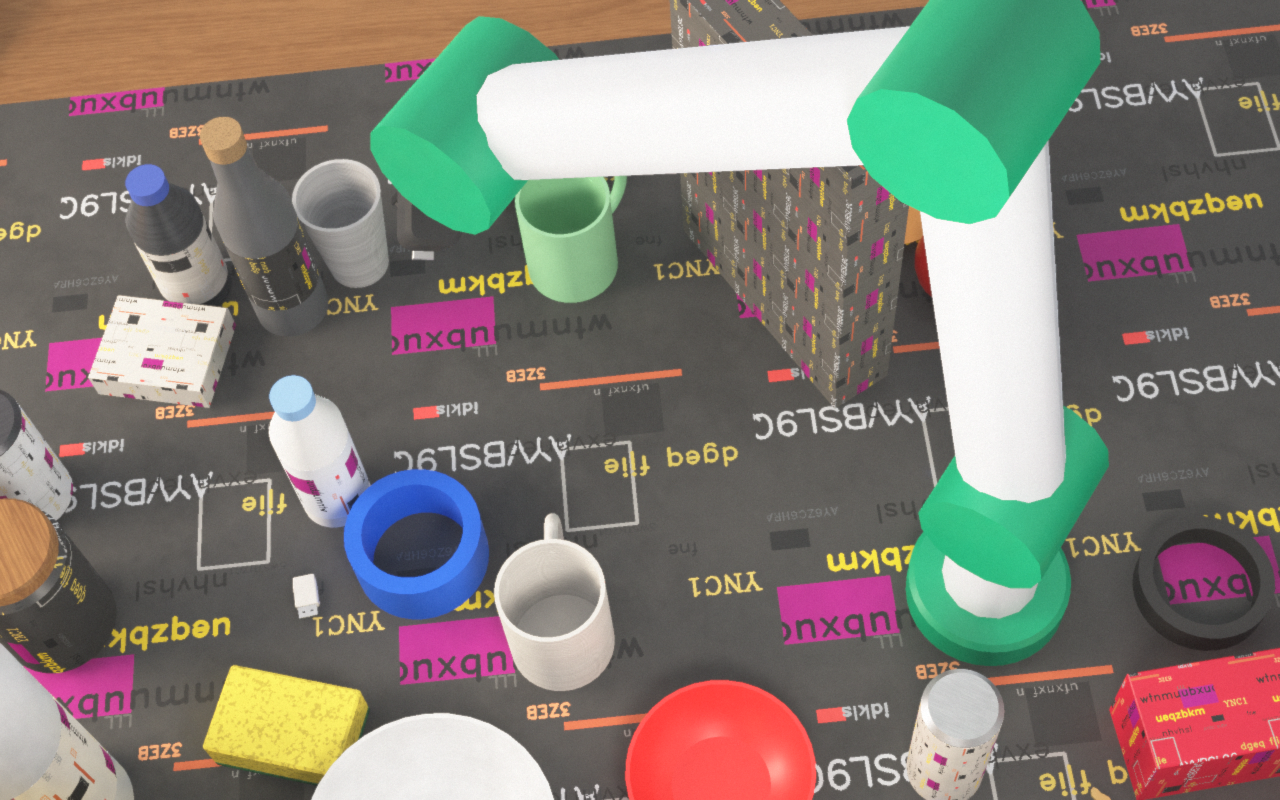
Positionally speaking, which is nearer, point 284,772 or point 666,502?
point 284,772

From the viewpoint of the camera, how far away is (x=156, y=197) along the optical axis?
1373 mm

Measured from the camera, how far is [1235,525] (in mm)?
1320

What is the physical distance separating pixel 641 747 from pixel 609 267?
1.336 ft

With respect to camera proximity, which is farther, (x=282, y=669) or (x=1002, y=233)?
(x=282, y=669)

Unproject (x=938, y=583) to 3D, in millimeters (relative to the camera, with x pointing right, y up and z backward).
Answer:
(216, -133, -1299)

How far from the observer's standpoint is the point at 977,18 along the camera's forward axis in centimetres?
85.2

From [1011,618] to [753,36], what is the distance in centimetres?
44.9

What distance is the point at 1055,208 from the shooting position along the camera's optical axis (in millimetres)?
1494

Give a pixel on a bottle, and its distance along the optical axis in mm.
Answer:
(263,235), 1354 mm

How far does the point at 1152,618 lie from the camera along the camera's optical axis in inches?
51.23

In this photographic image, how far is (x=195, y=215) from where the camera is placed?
140.9 centimetres

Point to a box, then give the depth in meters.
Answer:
[162,351], 1.441 meters

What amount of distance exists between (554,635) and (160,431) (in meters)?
0.370

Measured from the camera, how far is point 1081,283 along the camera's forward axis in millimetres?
1457

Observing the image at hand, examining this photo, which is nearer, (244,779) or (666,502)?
(244,779)

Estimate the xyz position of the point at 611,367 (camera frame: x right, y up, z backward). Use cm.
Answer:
(-2.3, 2.6, -144.3)

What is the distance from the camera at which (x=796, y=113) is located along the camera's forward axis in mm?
910

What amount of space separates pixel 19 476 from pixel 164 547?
0.123 metres
